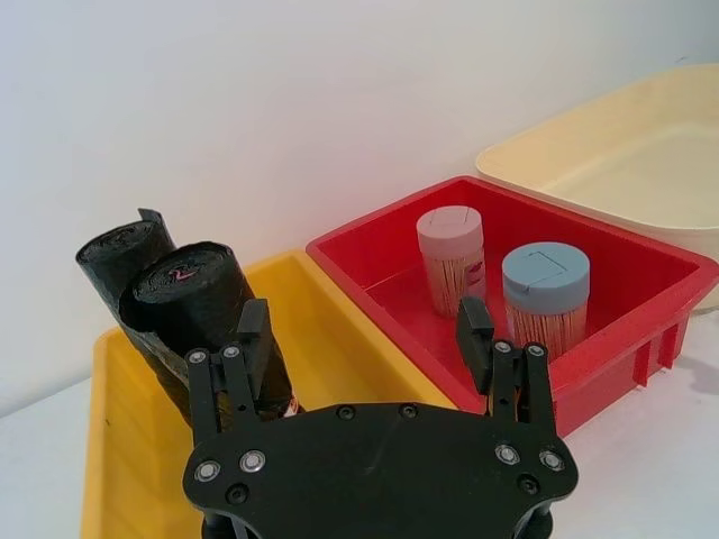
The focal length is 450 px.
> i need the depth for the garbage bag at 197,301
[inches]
7.0
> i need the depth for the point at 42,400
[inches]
16.4
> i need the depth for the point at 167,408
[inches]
14.0
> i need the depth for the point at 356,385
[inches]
13.0
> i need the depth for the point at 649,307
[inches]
9.4
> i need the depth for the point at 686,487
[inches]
8.8
